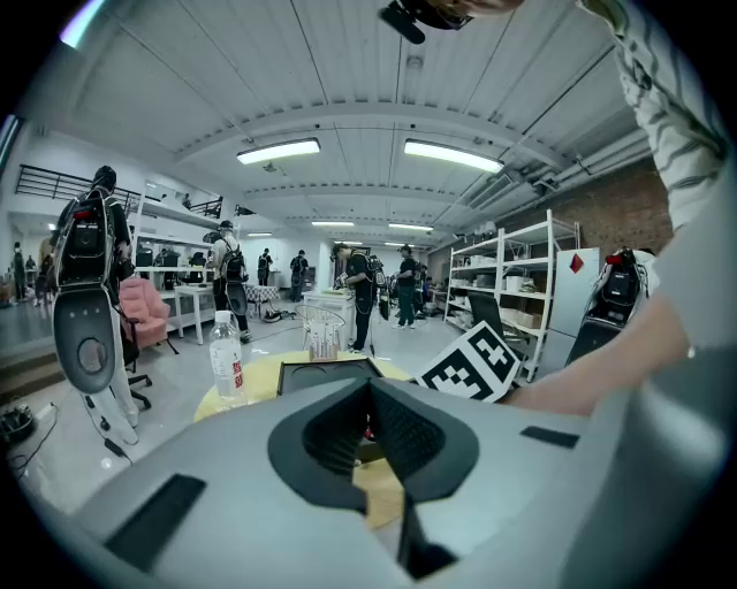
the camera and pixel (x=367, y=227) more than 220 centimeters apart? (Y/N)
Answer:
Y
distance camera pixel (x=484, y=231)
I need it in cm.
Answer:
around 276.5 centimeters
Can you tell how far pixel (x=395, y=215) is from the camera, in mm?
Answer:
around 4312 millimeters
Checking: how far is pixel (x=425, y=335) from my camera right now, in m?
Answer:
around 3.355 meters
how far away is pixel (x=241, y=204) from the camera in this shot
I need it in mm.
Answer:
around 3340 millimeters
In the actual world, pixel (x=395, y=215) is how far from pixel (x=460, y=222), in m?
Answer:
around 1.772 meters
